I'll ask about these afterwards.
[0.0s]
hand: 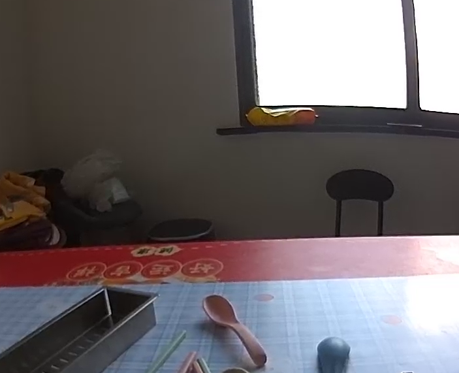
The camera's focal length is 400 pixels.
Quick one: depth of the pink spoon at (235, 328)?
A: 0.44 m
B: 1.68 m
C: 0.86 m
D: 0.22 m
A
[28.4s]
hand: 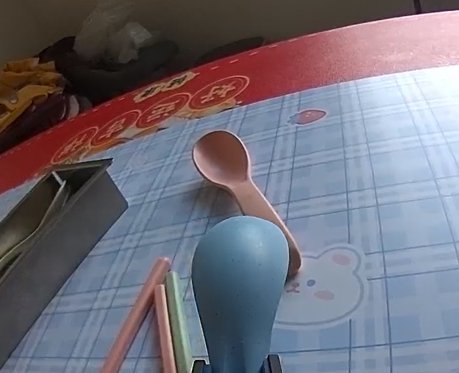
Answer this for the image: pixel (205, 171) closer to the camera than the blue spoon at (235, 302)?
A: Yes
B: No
B
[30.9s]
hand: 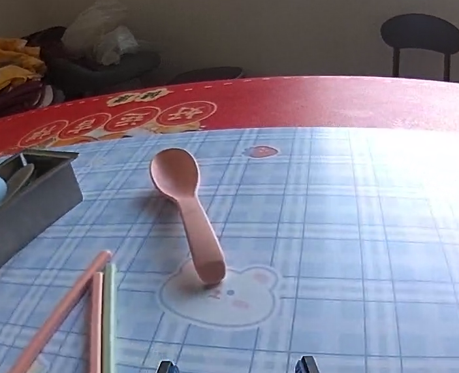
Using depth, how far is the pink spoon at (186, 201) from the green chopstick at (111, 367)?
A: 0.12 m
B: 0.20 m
A
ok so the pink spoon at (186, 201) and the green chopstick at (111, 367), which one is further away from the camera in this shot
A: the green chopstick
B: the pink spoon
B
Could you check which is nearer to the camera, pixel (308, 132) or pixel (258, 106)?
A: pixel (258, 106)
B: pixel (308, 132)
B
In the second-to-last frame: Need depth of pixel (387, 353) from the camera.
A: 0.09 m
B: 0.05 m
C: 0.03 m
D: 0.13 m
D
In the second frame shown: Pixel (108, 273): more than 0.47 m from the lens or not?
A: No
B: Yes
A
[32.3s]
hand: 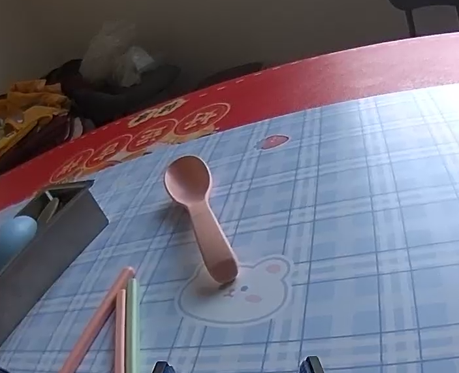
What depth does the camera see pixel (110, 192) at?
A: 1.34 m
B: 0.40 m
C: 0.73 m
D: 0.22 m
B
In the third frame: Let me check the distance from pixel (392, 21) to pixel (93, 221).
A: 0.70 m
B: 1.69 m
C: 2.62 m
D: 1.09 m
D
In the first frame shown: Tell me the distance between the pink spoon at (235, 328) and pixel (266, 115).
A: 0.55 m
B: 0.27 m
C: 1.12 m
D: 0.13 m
C
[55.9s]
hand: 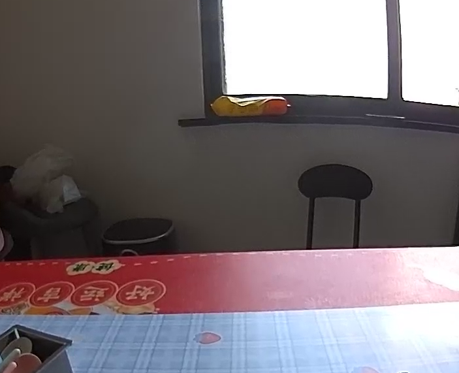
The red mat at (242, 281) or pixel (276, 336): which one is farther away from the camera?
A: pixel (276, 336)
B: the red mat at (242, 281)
B
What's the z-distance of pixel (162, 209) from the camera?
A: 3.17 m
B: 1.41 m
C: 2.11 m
B
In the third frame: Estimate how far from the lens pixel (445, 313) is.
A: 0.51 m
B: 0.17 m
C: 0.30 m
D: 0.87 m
B
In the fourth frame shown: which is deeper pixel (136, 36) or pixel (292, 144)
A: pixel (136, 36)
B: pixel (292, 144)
A
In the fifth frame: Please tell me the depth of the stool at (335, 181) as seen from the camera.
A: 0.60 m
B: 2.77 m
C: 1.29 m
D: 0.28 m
C
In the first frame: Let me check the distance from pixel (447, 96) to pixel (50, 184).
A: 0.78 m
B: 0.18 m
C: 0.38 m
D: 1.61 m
D
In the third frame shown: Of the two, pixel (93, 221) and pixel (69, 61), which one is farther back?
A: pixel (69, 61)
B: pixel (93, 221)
A
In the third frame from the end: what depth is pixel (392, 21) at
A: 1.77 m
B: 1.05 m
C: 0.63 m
B
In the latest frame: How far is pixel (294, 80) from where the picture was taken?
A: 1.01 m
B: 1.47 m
B
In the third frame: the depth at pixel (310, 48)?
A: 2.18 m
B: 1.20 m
B
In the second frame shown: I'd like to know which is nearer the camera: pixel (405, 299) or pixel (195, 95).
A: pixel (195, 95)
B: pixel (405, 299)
B
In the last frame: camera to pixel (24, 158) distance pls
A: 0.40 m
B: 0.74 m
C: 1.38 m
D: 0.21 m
C
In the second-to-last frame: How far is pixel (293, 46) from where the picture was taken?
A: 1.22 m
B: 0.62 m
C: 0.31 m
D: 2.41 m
A
